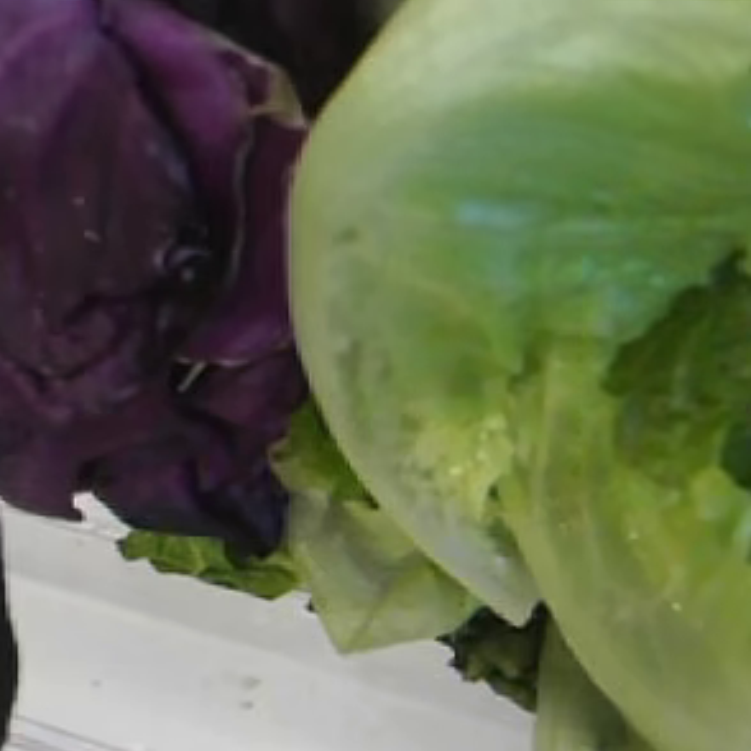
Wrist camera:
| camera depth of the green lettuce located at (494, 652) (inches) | 7.1 |
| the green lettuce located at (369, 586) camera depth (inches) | 7.1 |
